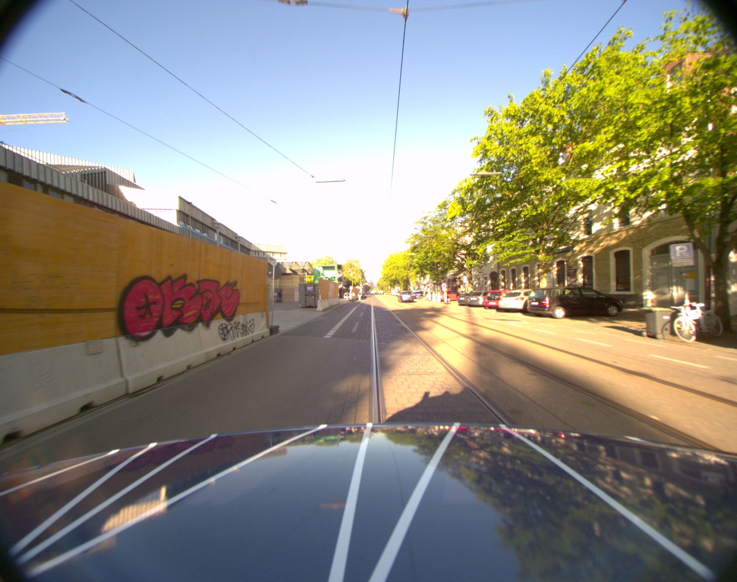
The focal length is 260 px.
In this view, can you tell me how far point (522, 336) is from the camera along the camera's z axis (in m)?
8.54

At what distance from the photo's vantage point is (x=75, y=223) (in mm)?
3718

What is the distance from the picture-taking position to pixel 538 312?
44.6 feet

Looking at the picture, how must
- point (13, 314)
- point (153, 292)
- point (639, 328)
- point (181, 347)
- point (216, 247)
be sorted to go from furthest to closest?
point (216, 247) → point (639, 328) → point (181, 347) → point (153, 292) → point (13, 314)

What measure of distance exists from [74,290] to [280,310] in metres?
22.1

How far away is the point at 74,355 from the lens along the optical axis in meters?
3.77

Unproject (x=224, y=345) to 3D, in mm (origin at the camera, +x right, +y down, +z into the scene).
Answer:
(-4137, 1473, 7340)

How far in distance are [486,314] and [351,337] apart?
11.1 meters

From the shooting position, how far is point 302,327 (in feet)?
46.4

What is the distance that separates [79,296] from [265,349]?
508 centimetres

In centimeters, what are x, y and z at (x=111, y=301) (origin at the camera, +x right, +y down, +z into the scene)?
(-425, 13, 426)

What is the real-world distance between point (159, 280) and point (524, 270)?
28376 millimetres

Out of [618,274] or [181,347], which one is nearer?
[181,347]

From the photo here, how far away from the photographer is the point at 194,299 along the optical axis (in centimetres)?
624

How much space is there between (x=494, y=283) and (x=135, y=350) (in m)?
33.8

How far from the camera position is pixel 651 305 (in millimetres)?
14121

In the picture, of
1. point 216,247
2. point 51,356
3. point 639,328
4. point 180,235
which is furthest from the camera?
point 216,247

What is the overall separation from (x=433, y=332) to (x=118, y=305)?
28.8 ft

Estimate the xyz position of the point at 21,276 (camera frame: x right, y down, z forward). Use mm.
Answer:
(-4279, -206, 3178)

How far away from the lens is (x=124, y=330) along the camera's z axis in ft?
14.8

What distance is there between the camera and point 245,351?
8356 mm

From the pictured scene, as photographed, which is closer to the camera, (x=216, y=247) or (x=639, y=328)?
(x=639, y=328)

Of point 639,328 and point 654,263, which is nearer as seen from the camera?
point 639,328
